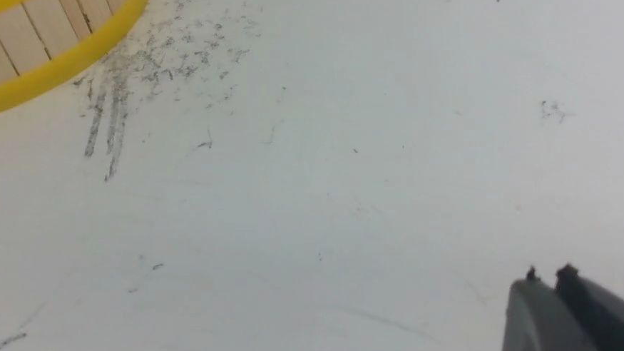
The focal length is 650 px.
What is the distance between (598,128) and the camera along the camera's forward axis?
28.7cm

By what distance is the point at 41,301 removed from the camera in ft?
0.87

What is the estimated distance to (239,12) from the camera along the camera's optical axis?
393 mm

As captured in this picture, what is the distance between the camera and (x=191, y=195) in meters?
0.29

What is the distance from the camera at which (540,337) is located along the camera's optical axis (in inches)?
3.64

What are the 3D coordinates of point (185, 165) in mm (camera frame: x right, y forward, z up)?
(-61, 308, 5)

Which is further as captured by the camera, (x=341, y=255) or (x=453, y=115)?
(x=453, y=115)

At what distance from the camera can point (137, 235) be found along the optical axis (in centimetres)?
28.2

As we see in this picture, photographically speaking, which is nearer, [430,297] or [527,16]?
[430,297]

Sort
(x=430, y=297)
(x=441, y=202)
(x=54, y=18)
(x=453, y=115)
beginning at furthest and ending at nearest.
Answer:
(x=54, y=18), (x=453, y=115), (x=441, y=202), (x=430, y=297)

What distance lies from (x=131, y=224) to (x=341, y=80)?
12.9 cm

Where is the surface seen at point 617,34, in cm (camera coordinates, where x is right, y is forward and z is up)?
(15.3, 32.9, 7.1)

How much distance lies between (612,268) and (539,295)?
156 mm

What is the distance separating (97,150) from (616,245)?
0.24 m

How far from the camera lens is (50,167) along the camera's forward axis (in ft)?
1.05

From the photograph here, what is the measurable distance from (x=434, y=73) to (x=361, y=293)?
0.437 ft

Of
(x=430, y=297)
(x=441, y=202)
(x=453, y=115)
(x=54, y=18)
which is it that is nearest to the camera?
(x=430, y=297)

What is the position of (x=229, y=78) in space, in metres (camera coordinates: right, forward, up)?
(-0.045, 0.350, 0.053)

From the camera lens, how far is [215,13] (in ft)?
1.30

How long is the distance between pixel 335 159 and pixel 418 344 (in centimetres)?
9.9

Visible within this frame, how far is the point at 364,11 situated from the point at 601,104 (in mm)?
142

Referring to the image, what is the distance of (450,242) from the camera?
25.6 cm

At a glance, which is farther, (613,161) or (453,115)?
(453,115)
